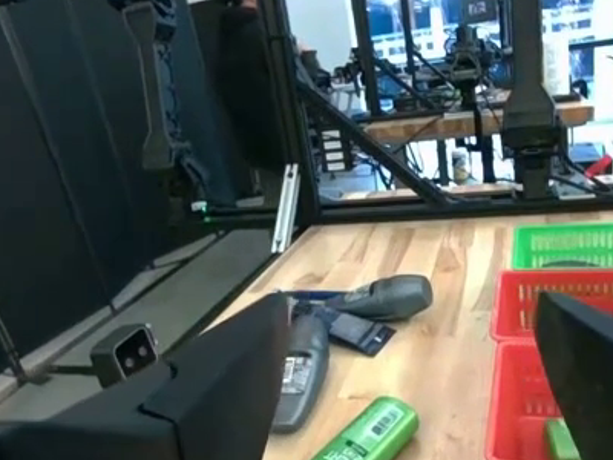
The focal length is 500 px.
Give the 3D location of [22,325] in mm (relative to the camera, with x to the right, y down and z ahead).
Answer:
(-1282, 439, 2459)

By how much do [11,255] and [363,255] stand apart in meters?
2.245

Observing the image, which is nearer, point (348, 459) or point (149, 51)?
point (348, 459)

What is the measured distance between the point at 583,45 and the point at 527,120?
4196 mm

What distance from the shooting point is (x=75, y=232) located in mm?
2779

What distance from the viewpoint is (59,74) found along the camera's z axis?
9.035 ft

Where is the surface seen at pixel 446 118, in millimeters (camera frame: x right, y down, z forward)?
(488, -386, 1693)

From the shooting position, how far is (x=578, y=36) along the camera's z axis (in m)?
4.000

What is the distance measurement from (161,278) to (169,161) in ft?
7.982

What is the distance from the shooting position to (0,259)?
238.5cm

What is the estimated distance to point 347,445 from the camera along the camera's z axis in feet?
1.043

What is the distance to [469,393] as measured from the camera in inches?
14.73

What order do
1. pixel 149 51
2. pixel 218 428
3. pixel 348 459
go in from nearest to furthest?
pixel 218 428 < pixel 348 459 < pixel 149 51

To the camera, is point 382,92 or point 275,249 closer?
point 275,249

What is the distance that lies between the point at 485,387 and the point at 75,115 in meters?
2.895

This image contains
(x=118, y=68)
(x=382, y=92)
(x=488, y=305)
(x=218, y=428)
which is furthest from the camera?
(x=118, y=68)

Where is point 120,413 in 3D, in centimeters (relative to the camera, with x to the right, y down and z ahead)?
(-2.2, 2.2, 6.3)

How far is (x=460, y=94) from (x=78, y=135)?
204.7 cm

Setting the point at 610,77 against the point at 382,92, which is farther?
the point at 610,77

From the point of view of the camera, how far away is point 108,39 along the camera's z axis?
3.105 m

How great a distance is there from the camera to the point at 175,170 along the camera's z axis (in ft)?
2.971

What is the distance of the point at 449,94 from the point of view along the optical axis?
1888 mm

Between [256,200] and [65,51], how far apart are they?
92.33 inches
